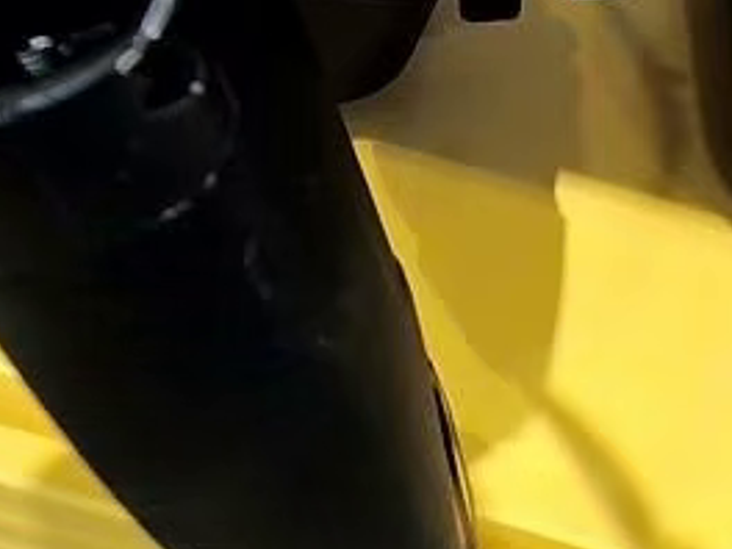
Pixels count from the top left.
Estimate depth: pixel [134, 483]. 3.0 inches
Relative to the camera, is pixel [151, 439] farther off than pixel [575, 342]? No
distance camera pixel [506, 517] 5.4 inches
